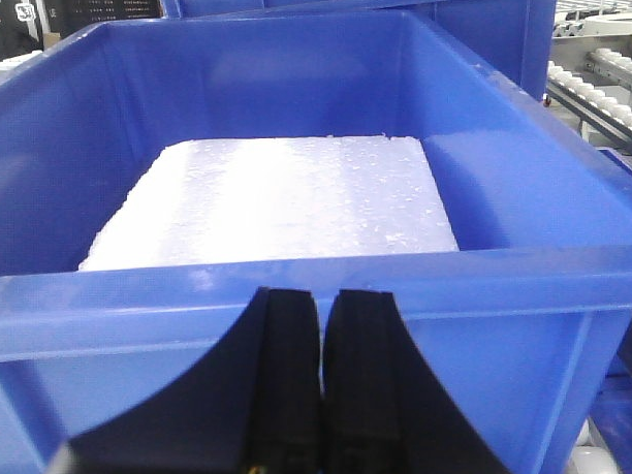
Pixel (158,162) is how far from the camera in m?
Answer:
0.462 m
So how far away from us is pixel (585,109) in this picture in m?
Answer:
0.860 m
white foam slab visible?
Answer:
yes
